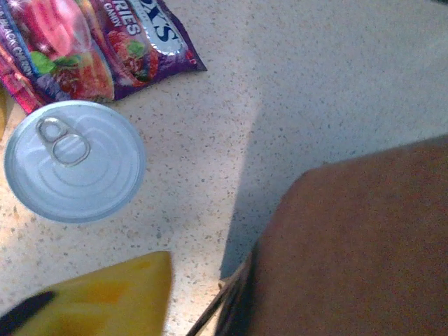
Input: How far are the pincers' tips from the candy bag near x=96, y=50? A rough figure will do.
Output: 20 cm
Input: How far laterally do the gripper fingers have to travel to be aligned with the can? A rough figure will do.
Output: 9 cm to the left
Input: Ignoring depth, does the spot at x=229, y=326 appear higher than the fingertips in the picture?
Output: no
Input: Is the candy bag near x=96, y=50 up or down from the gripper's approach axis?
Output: up
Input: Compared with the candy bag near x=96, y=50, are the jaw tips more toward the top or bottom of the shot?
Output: bottom
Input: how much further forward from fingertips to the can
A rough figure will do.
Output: 8 cm
